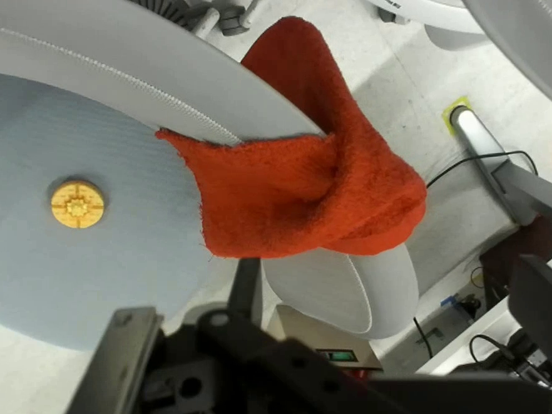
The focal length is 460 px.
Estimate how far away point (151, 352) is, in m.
0.103
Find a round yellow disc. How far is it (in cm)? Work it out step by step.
Location: (77, 203)
Endpoints: (77, 178), (77, 228)
Size in pixels = 228 - 178 = 50 px
Real size ≈ 7.7 cm
Distance = focal length * real size / size in pixels = 460 * 7.7 / 50 = 70.8 cm
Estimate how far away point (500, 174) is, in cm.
132.1
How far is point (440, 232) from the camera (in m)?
1.449
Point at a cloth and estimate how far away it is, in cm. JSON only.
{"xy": [307, 188], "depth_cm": 30.6}
